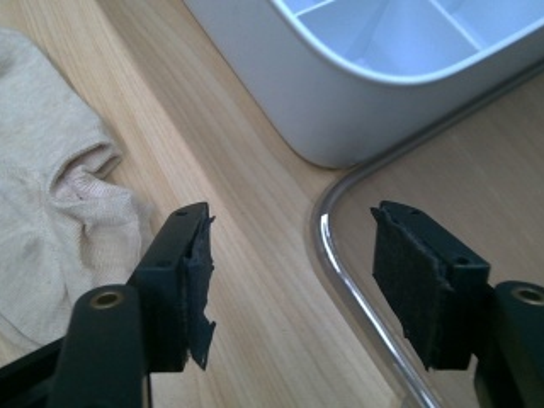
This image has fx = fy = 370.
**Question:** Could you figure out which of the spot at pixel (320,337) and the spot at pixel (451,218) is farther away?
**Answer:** the spot at pixel (451,218)

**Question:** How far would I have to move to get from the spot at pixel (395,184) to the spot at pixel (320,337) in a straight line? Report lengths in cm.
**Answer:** about 8.7 cm

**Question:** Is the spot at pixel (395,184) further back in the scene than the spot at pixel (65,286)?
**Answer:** yep

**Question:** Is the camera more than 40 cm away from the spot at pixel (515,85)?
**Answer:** nope

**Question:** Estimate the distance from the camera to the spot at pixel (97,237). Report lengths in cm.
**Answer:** about 16.6 cm

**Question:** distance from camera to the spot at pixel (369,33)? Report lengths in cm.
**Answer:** about 19.7 cm

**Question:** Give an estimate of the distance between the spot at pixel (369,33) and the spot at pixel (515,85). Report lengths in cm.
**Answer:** about 10.1 cm

